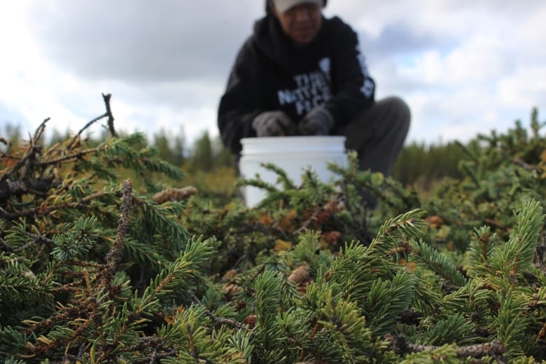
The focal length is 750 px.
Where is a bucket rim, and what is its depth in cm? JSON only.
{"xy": [294, 138], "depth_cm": 196.1}
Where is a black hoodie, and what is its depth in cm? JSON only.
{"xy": [295, 79], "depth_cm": 247.8}
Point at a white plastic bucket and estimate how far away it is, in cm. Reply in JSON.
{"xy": [288, 159], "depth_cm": 197.6}
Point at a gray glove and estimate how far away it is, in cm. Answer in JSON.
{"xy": [274, 124], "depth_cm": 218.6}
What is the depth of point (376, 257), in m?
1.03
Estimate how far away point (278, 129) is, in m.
2.19
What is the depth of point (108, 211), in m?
1.16
